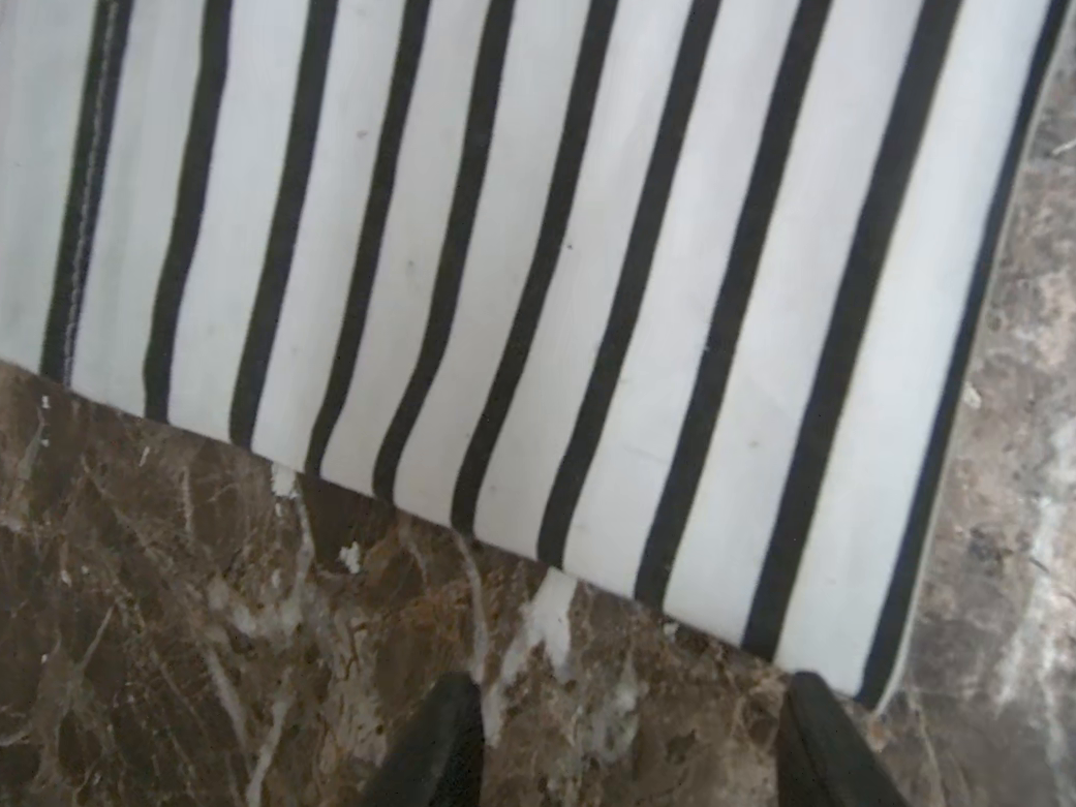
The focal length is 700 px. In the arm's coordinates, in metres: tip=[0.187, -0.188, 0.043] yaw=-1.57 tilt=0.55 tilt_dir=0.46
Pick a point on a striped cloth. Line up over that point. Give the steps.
Striped cloth: pixel (468, 145)
Spot straight below the gripper: (681, 603)
Error right in the picture ≈ -0.042 m
Error up in the picture ≈ 0.083 m
Picture right, in the arm's axes = (cos(yaw), sin(yaw)) = (cos(-1.57), sin(-1.57)) = (0.001, -1.000)
Picture up, in the arm's axes = (-sin(yaw), cos(yaw)) = (1.000, 0.001)
Move = error right · picture right + error up · picture up = -0.042 · (0.001, -1.000) + 0.083 · (1.000, 0.001) = (0.083, 0.042) m
New position = tip + move = (0.187, -0.188) + (0.083, 0.042) = (0.270, -0.146) m
Distance to move = √(0.083² + 0.042²) = 0.093 m
Lined up to begin with (within 0.02 m)? 0.093 ≥ 0.02, so no
